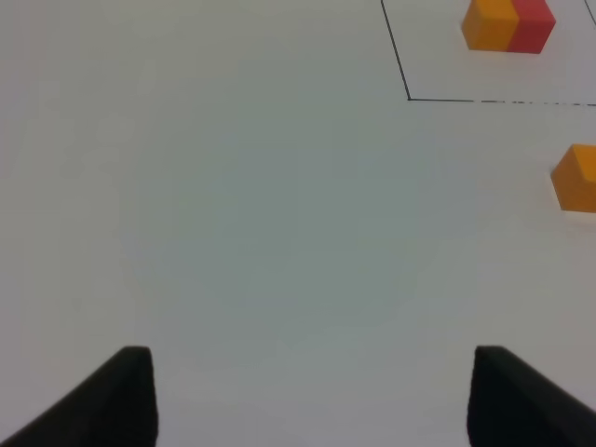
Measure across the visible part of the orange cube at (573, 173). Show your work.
True size ≈ 5.4 cm
Edge pixels: (573, 144), (573, 211)
Size in pixels = 211 - 144 = 67 px
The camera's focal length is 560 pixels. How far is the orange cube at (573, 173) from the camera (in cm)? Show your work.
Distance from the camera = focal length · true size / size in pixels = 560 · 5.4 / 67 = 45.1 cm
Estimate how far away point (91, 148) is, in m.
0.449
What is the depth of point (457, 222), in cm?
44.5
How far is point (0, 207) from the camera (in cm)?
40.6
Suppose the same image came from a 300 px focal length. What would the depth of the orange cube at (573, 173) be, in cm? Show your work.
Distance from the camera = focal length · true size / size in pixels = 300 · 5.4 / 67 = 24.2 cm
